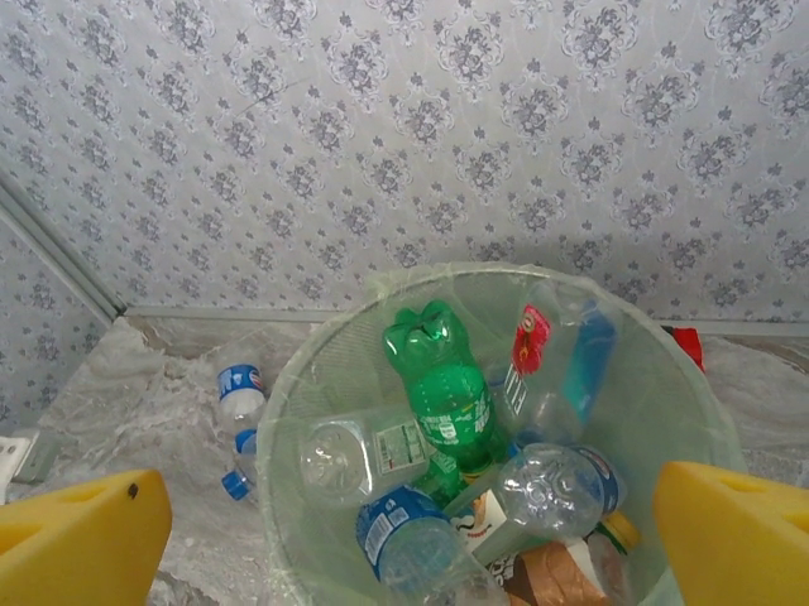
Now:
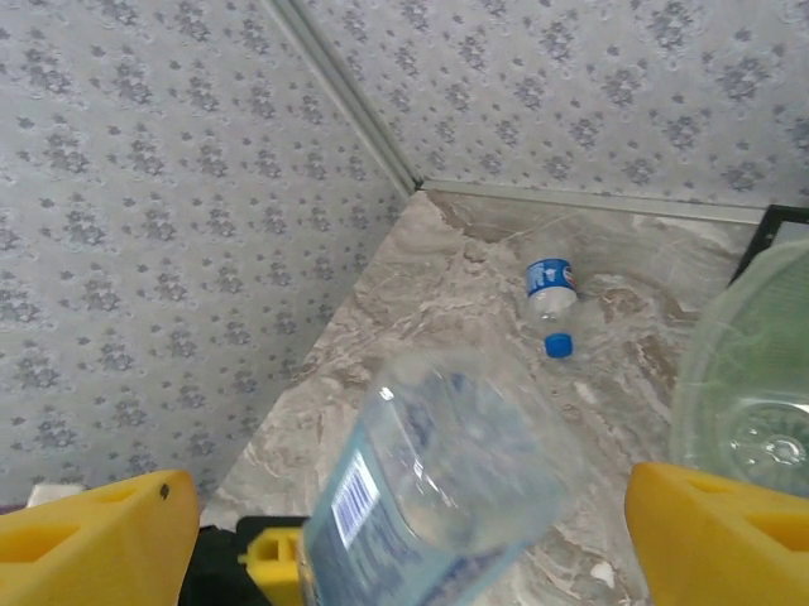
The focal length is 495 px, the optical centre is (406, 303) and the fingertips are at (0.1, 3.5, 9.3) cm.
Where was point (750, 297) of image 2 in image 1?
[312, 355]
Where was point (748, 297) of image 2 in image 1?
[311, 355]
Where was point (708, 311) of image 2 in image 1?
[286, 368]
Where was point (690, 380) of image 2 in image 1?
[271, 419]
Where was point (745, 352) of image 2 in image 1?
[313, 396]
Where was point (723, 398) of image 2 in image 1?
[301, 429]
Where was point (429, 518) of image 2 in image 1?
out of view
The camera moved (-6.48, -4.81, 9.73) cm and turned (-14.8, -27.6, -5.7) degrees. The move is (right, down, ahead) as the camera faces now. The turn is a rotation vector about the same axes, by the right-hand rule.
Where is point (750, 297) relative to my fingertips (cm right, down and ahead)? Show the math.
Match in image 1: (312, 355)
Lens distortion: small
With the camera's turn undone = (312, 355) rotated by (14.8, 27.6, 5.7) degrees = (559, 226)
Parallax in x = 559 - 750 = -191 px
Pixels from centre = 559 - 406 = 153 px
Depth = (focal length * move right - pixels from centre * move ahead) / parallax = (495 * (-6.48) - 153 * 9.73) / (-191) = (-3207.6 - 1488.69) / (-191) = -4696.29 / (-191) = 24.6 cm
Right of the camera: about 17.3 cm
Down from the camera: about -0.3 cm
Offset = (right, down, depth) - fingertips = (17.3, -0.3, 24.6) - (0.1, 3.5, 9.3) = (17.2, -3.8, 15.3) cm
Between the fingers? no
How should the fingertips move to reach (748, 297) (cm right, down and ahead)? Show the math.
Match in image 1: (311, 355)
Lens distortion: small
With the camera's turn undone = (311, 355) rotated by (14.8, 27.6, 5.7) degrees = (558, 226)
Parallax in x = 558 - 748 = -190 px
Pixels from centre = 558 - 406 = 152 px
Depth = (focal length * move right - pixels from centre * move ahead) / parallax = (495 * (-6.48) - 152 * 9.73) / (-190) = (-3207.6 - 1478.96) / (-190) = -4686.56 / (-190) = 24.7 cm
Right of the camera: about 17.3 cm
Down from the camera: about -0.3 cm
Offset = (right, down, depth) - fingertips = (17.3, -0.3, 24.7) - (0.1, 3.5, 9.3) = (17.2, -3.8, 15.4) cm
Between the fingers? no
